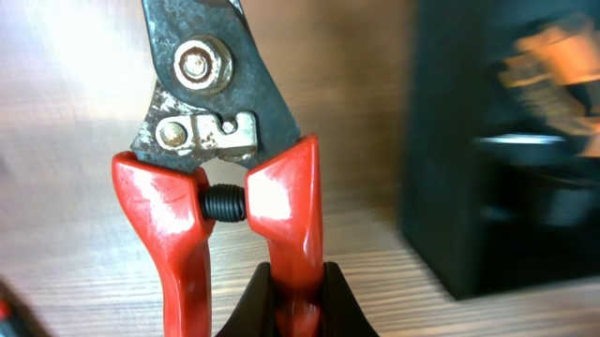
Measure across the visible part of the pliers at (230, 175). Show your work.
True span ≈ 4.7 cm
Endpoints: (123, 207), (318, 149)
Span in pixels = sqrt((318 - 123)^2 + (207 - 149)^2) = 203 px
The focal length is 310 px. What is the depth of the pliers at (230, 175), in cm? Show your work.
Depth = focal length * true span / span in pixels = 310 * 4.7 / 203 = 7.2 cm
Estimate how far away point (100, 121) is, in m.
0.198
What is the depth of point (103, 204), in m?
0.217
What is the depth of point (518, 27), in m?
0.212
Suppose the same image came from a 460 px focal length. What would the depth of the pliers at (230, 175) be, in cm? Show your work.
Depth = focal length * true span / span in pixels = 460 * 4.7 / 203 = 10.7 cm
